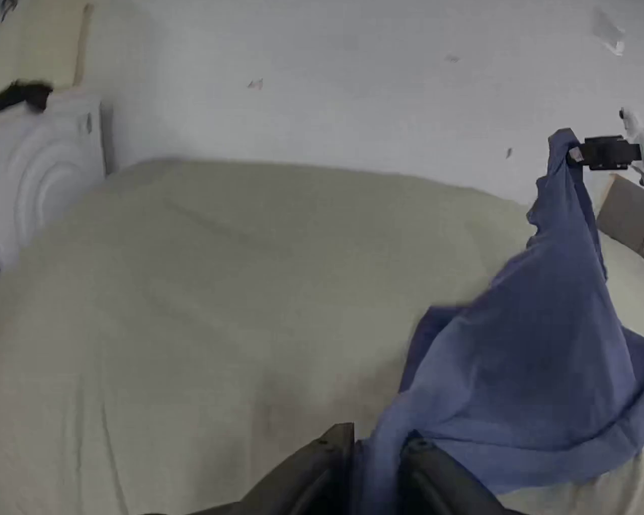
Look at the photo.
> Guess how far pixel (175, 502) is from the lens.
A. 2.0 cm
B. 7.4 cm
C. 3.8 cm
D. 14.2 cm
D.
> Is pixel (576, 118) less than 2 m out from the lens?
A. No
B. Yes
B.
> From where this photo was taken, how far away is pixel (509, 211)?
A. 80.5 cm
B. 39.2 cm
A.
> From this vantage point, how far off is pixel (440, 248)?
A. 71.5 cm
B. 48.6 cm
B.
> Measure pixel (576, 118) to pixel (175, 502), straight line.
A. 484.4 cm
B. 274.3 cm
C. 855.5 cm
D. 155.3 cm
D.
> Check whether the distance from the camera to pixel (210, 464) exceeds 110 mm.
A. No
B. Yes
B.
